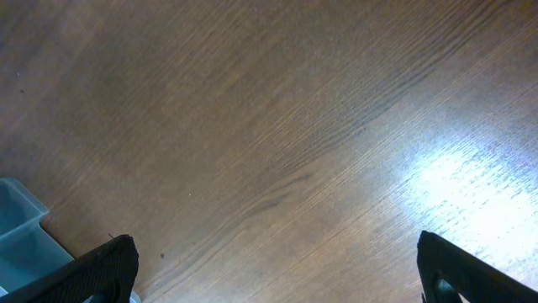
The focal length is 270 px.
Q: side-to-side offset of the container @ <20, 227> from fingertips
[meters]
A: 0.303 m left
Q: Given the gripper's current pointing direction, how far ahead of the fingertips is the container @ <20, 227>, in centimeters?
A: 18.8 cm
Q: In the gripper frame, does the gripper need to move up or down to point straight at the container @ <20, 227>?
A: down
